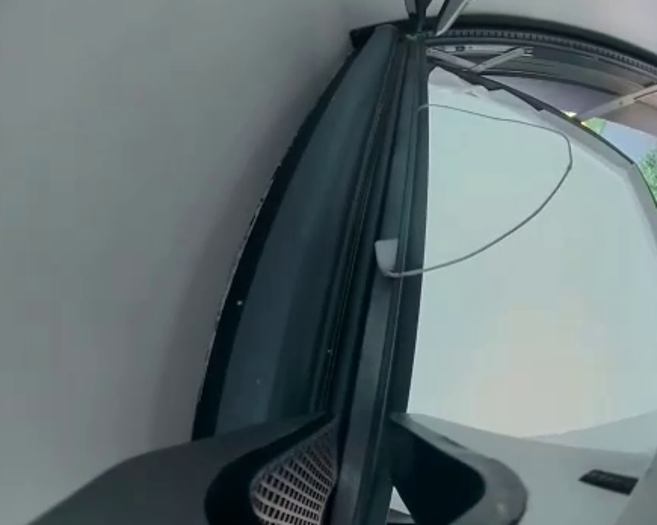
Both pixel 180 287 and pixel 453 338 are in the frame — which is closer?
pixel 180 287

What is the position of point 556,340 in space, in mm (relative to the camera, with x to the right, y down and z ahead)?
(286, 89, 192)

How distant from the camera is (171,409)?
15.3cm

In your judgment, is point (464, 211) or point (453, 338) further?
point (464, 211)

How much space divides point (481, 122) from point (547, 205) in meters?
0.22

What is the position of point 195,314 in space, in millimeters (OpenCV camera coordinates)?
(-119, 43, 190)

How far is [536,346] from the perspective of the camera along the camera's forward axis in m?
0.19

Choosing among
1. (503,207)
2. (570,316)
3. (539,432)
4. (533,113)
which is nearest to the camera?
(539,432)

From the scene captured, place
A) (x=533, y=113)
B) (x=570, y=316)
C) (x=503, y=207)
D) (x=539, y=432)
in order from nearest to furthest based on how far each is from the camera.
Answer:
(x=539, y=432)
(x=570, y=316)
(x=503, y=207)
(x=533, y=113)

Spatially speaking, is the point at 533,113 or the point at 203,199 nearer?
the point at 203,199

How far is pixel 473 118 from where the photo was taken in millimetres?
387

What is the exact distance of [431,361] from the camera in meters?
0.20

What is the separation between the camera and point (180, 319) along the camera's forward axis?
6.92 inches

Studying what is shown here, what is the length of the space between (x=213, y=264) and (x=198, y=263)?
16 mm

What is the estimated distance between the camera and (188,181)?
0.18m

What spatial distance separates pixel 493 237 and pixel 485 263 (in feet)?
0.15

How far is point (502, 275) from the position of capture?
9.36 inches

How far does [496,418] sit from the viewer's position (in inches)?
6.53

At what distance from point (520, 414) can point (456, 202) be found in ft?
0.94

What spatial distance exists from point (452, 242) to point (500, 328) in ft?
0.40

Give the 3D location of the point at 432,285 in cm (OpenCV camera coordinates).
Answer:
(11.7, 2.5, 23.9)

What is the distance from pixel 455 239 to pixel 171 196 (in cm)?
30.1

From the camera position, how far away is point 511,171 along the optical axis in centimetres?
31.5
